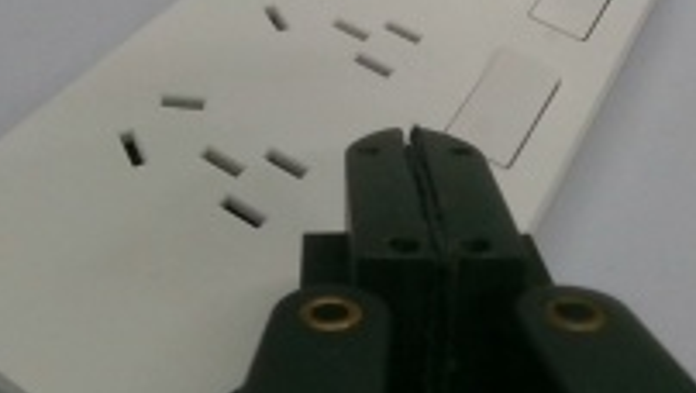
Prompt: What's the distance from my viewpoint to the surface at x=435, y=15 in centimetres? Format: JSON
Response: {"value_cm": 16.3}

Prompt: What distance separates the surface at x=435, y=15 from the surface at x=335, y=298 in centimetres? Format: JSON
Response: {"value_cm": 10.2}

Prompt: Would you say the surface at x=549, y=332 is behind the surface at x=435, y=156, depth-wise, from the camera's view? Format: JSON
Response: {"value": false}

